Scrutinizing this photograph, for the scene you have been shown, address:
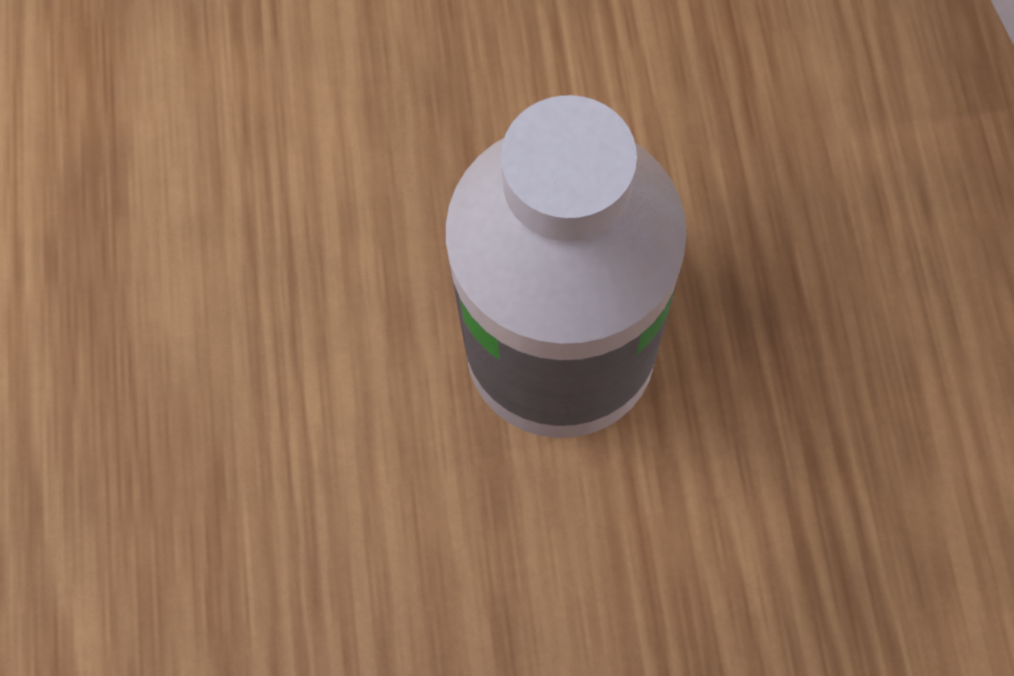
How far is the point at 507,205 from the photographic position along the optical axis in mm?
304

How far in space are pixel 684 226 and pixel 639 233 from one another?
2.2 cm

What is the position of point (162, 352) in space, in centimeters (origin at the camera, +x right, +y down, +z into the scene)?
(-11.1, 0.5, 41.9)

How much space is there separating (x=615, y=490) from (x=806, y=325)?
3.21 inches

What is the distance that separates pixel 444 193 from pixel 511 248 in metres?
0.132

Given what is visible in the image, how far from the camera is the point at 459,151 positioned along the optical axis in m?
0.439

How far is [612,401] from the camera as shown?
0.381m

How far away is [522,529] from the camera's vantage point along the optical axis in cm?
39.8

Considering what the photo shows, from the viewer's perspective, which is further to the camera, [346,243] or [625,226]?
[346,243]

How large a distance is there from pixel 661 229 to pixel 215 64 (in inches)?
8.11

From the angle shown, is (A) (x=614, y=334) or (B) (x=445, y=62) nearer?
(A) (x=614, y=334)

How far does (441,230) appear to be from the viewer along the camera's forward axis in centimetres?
43.0

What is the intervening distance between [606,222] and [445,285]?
0.454 ft

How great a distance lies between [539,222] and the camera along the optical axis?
29.0 cm

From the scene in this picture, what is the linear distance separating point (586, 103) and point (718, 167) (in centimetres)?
15.2

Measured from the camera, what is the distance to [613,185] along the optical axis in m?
0.286

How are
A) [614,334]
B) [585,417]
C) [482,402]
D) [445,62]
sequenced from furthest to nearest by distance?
[445,62], [482,402], [585,417], [614,334]

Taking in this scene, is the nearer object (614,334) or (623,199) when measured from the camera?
(623,199)

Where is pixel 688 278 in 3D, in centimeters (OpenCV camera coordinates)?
(5.9, -1.9, 42.3)

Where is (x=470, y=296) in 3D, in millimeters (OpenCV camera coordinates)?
(-9, -10, 322)

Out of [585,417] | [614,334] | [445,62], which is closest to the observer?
[614,334]

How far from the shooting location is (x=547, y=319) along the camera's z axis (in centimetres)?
31.4

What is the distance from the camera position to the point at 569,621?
1.275ft
